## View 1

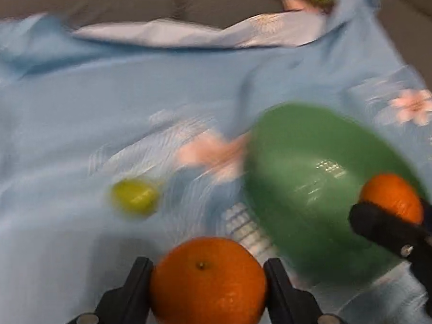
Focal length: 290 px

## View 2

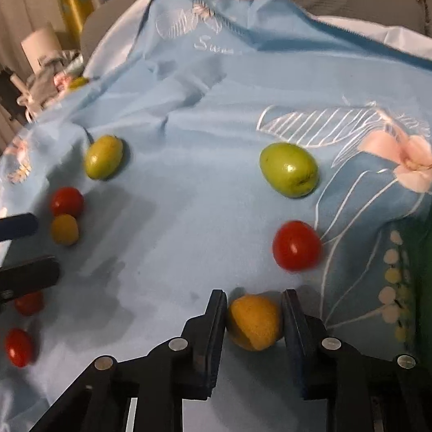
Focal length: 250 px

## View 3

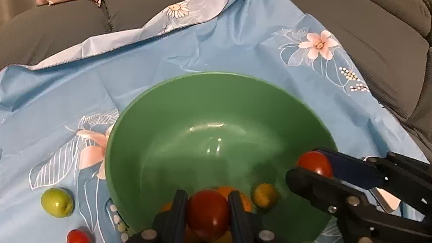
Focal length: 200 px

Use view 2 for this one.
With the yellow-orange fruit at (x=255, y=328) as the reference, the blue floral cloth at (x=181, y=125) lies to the left in the picture.
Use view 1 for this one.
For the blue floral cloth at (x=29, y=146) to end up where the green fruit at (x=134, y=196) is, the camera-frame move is 13.3 centimetres right, 5.4 centimetres down and 2.8 centimetres back.
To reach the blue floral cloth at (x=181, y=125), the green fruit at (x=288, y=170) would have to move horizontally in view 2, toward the left.
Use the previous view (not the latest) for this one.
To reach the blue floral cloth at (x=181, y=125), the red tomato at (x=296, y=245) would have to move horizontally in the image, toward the left.
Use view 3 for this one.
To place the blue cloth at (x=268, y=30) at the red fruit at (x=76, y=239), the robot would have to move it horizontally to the left in the image.
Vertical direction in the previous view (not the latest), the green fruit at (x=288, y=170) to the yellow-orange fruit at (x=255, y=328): down.
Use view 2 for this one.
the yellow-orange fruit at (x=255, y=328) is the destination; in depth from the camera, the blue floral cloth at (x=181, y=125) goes closer
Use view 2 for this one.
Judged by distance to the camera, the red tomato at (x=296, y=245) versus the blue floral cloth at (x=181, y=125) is closer.
